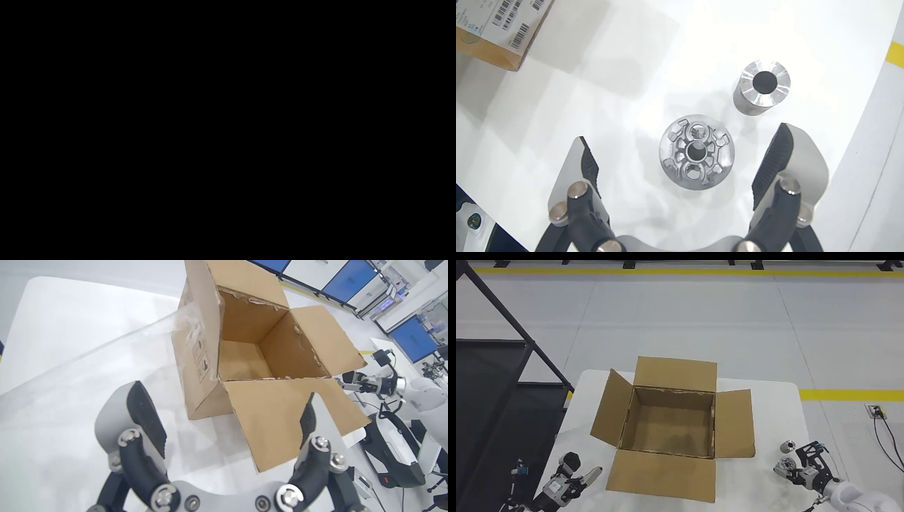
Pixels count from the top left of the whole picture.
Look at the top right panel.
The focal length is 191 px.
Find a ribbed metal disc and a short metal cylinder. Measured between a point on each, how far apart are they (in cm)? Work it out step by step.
Ribbed metal disc: at (696, 155), depth: about 14.0 cm
Short metal cylinder: at (765, 87), depth: about 14.4 cm
Offset in the image plane: about 7.4 cm
Depth offset = 14.4 - 14.0 = 0.4 cm
Total distance = sqrt(offset in the image plane^2 + depth offset^2) = sqrt(7.4^2 + 0.4^2) = 7.4 cm
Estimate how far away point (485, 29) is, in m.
0.195
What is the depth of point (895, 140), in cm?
67.9
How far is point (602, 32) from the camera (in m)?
0.226
